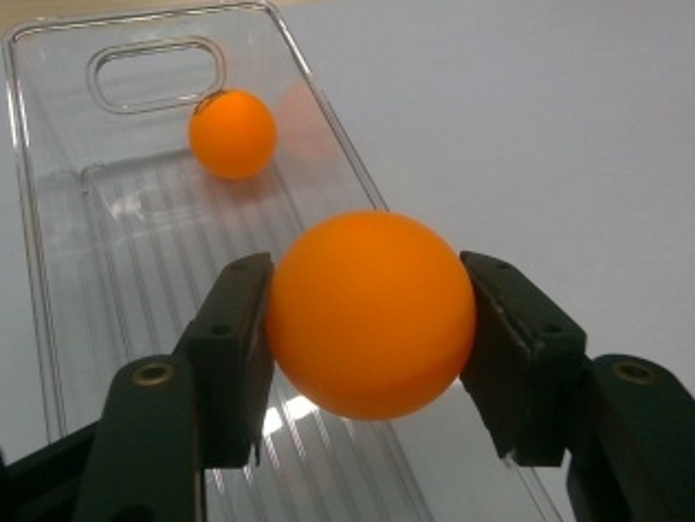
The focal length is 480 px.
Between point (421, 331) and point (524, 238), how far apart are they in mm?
193

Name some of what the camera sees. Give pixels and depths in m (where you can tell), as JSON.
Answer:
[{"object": "orange ball", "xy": [368, 316], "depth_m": 0.070}, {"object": "clear plastic tray", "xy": [40, 263]}]

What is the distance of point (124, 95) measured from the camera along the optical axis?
24.8cm

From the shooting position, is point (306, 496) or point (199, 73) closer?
point (306, 496)

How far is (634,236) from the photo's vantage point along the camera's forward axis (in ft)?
0.848

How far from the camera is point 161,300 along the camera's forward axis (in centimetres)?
19.5

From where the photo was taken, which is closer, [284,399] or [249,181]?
[284,399]

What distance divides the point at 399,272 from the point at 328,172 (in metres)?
0.182

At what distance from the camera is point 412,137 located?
26.9 cm

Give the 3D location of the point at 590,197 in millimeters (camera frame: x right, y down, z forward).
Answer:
(132, -35, 268)

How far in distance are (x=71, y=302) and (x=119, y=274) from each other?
2.2cm

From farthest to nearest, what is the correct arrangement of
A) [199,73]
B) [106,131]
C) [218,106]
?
[199,73], [106,131], [218,106]

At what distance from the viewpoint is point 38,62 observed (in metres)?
0.170

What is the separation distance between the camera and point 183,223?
216 mm

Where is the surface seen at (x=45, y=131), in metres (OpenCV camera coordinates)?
(-0.126, -0.054, 0.191)

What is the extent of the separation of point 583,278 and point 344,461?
14.7 centimetres

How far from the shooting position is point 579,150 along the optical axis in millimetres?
286

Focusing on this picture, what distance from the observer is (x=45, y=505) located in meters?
0.058
